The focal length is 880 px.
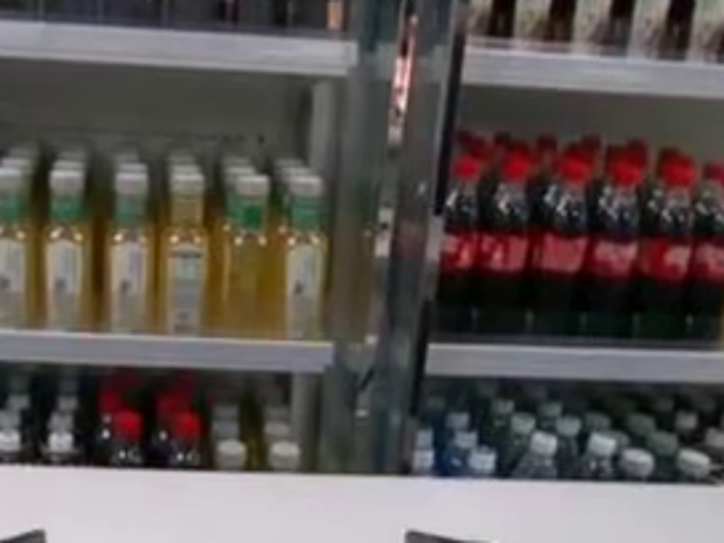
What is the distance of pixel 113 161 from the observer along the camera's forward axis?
115.0 cm

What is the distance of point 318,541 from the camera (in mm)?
497

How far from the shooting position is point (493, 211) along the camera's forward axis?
1177 mm

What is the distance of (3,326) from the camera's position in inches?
40.66

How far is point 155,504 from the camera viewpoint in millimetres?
507

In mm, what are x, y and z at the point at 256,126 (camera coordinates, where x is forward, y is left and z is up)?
(1426, 172, 232)

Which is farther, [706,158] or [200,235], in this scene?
[706,158]

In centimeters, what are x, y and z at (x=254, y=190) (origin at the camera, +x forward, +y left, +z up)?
(109.4, 13.6, 10.0)

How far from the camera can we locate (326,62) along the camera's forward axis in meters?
1.074

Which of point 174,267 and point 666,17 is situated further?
point 666,17

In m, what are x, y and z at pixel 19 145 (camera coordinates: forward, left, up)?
(1.220, 0.493, 0.186)

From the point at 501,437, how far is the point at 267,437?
13.26 inches

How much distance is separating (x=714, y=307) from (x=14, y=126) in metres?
1.028

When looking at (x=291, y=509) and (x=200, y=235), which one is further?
(x=200, y=235)

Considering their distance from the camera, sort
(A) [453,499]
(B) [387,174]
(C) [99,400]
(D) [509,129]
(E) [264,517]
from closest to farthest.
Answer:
(E) [264,517] → (A) [453,499] → (B) [387,174] → (C) [99,400] → (D) [509,129]

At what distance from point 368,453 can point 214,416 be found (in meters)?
0.276

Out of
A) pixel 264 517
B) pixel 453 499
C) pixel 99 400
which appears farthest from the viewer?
pixel 99 400

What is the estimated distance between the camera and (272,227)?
1.132 m

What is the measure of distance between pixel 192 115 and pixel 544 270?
58.0cm

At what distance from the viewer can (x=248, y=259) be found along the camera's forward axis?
110.5 centimetres

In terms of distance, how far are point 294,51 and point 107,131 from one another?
427mm

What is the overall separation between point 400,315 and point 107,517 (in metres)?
0.590

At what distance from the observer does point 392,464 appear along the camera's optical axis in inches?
41.63
